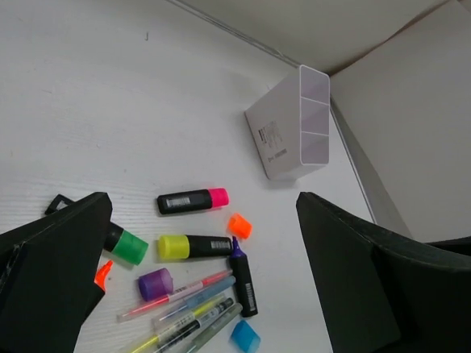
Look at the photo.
[INFO] lens-to-yellow highlighter @ (192, 316) distance: 342 mm
[INFO] fingers to the white divided box @ (289, 121) forward along the gripper's axis: 289 mm
[INFO] the orange cap @ (240, 227) z distance from camera: 436 mm
[INFO] the purple cap @ (156, 284) distance from viewpoint: 321 mm
